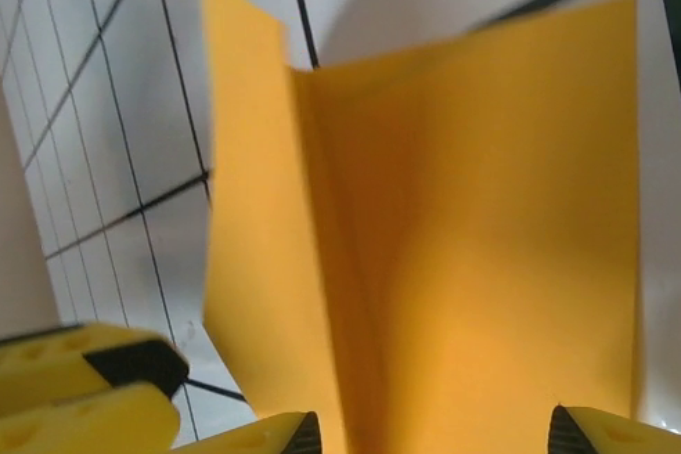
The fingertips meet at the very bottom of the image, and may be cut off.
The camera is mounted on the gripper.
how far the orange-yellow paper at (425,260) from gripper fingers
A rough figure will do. Approximately 2 inches.
